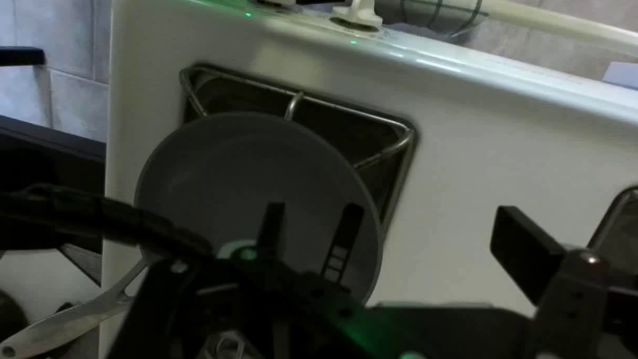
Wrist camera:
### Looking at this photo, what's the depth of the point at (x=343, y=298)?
The distance between the lens and the point at (x=343, y=298) is 8.7 cm.

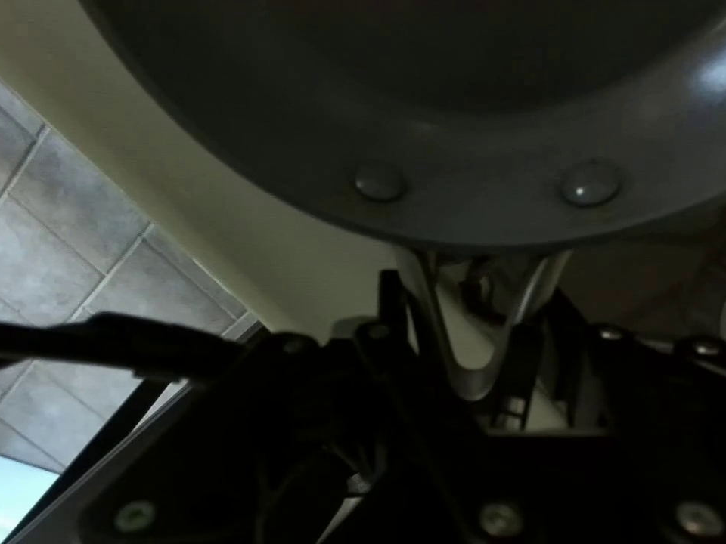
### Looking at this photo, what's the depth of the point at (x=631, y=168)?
The distance between the lens and the point at (x=631, y=168) is 14.1 cm.

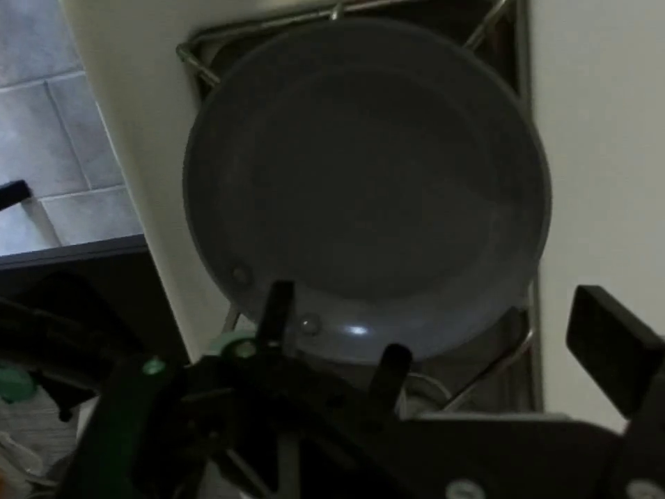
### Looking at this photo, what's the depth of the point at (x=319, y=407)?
The distance between the lens and the point at (x=319, y=407) is 8.6 cm.

